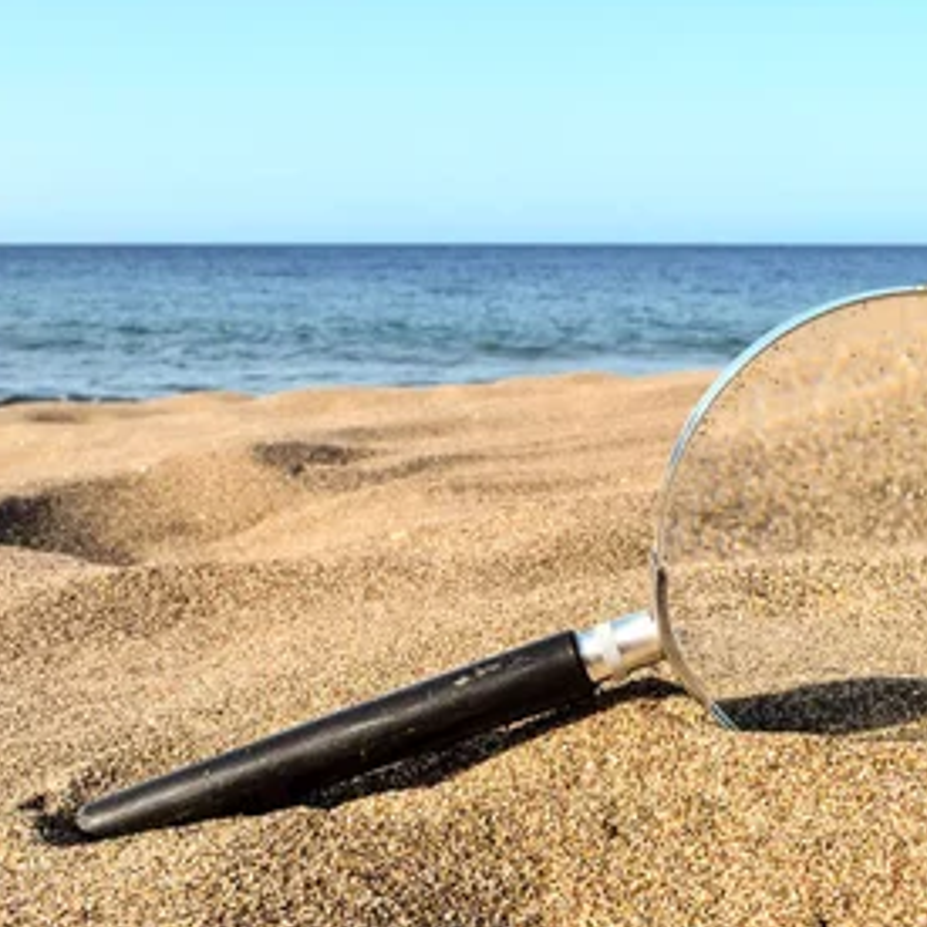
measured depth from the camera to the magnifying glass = 0.377 m.
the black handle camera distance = 0.350 m.
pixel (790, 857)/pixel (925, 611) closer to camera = Pixel (790, 857).
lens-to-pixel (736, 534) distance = 0.357 m.
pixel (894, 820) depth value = 0.321 m.
